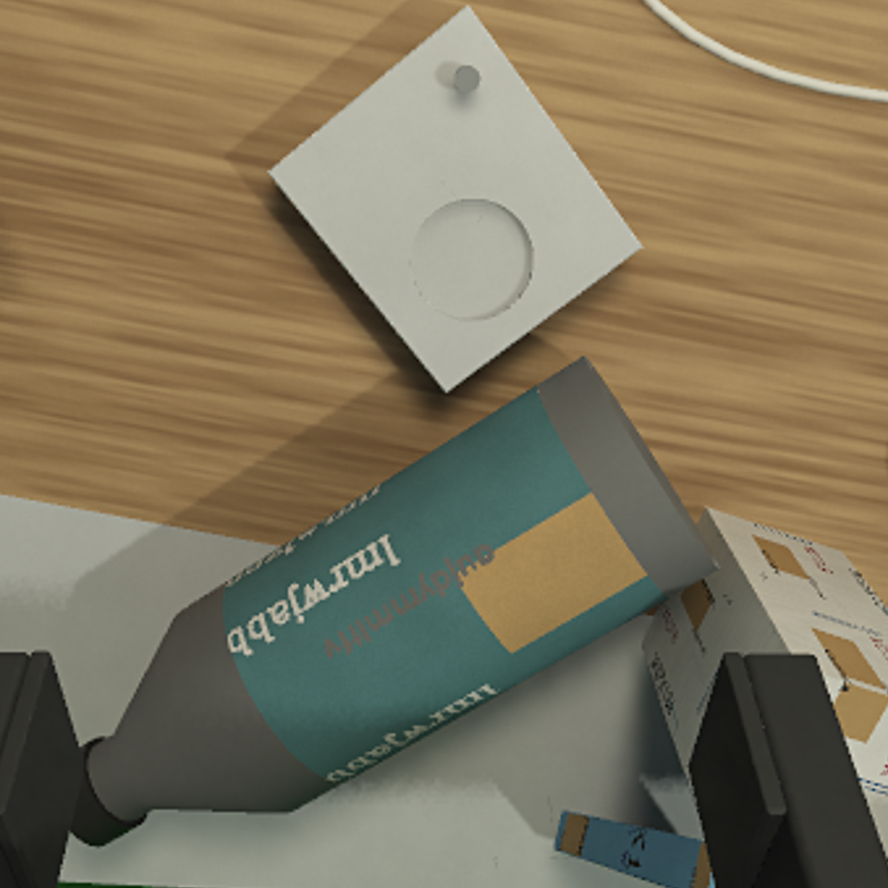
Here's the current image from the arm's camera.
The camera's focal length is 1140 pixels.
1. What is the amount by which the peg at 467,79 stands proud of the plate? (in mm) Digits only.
7
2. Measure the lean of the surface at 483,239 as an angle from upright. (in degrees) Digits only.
90
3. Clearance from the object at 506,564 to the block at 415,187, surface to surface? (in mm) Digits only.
12
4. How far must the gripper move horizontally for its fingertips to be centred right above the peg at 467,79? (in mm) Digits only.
67
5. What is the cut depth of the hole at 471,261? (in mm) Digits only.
3
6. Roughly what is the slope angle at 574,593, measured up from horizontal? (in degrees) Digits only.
11
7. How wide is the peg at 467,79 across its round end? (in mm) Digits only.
6
